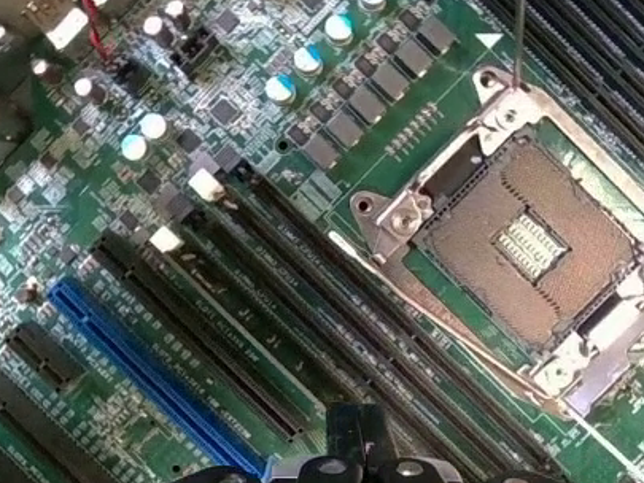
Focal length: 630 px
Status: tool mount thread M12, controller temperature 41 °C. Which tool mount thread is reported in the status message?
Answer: The reported tool mount thread is M12.
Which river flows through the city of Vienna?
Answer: The Danube flows through Vienna.
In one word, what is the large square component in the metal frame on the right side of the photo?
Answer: Socket
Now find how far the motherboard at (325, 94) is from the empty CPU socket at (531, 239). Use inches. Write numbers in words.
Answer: Three inches
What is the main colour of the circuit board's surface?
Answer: The surface of the circuit board is mainly green.
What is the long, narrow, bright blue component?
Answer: An expansion card slot
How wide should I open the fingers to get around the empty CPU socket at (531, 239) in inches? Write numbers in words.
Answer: Two inches
